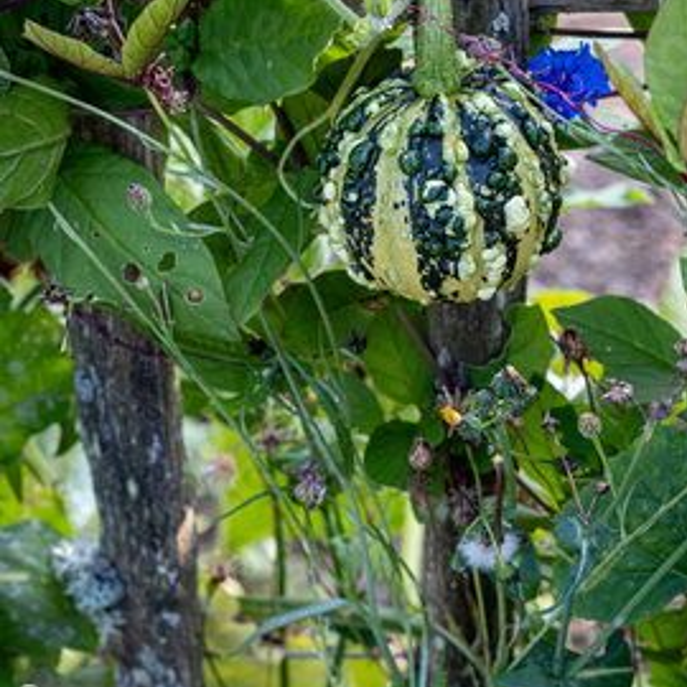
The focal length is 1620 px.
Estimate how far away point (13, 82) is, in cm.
67.6
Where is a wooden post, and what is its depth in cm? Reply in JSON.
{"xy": [469, 321], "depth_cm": 75.9}
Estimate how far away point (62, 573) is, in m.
0.88
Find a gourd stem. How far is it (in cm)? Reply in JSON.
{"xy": [436, 26], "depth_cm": 62.7}
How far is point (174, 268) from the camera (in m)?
0.69
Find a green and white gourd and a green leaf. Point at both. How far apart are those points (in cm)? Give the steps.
Green and white gourd: pixel (444, 171), depth ≈ 61.7 cm
Green leaf: pixel (131, 248), depth ≈ 68.3 cm
Offset in the image plane ≈ 13.4 cm
Depth offset = 68.3 − 61.7 = 6.6 cm
Distance = √(offset in the image plane² + depth offset²) = √(13.4² + 6.6²) = 14.9 cm
